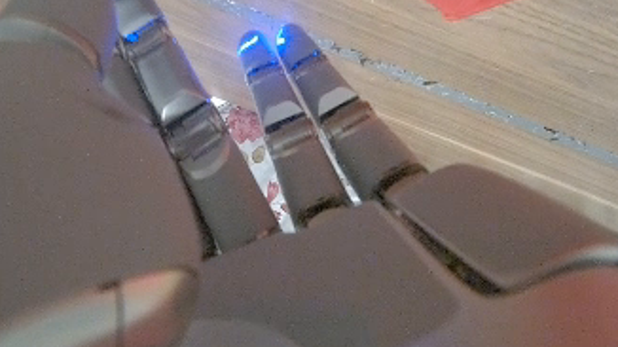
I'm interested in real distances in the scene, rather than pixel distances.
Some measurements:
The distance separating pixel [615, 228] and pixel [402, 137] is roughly 309 mm.
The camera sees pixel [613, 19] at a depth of 247 mm.
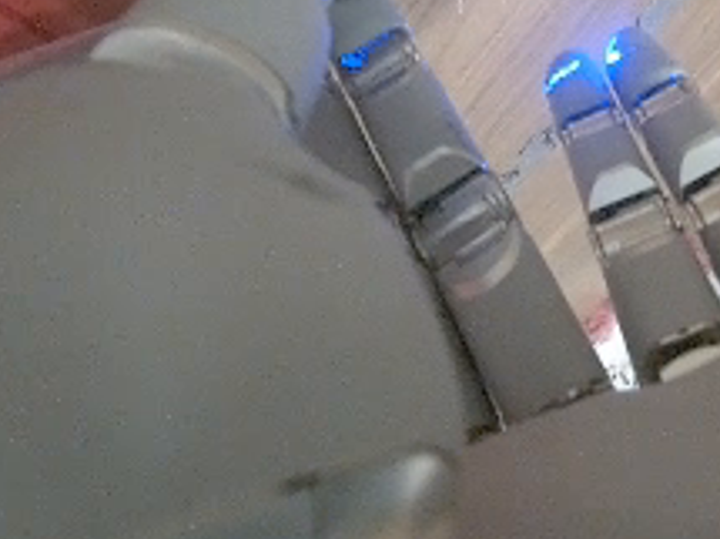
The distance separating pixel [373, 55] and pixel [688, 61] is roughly 253 mm.
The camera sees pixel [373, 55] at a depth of 142 mm.
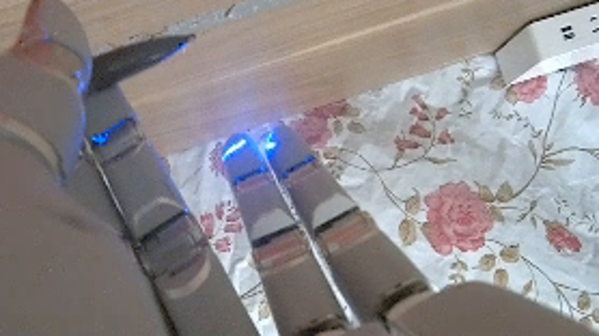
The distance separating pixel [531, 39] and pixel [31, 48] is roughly 613 mm.
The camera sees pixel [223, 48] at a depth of 403 mm.
